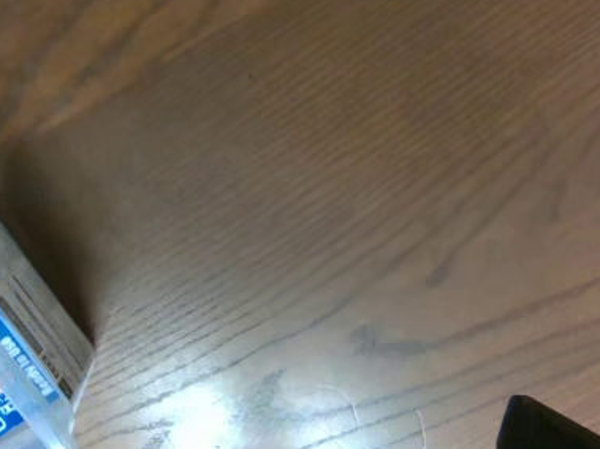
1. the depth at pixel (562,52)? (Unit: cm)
29.1
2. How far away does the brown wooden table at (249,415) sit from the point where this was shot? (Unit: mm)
304
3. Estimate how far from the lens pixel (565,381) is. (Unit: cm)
33.2
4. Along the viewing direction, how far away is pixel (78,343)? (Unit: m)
0.264
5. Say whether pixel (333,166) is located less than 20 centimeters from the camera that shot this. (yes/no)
no
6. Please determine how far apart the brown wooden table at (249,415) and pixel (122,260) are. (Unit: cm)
12.0
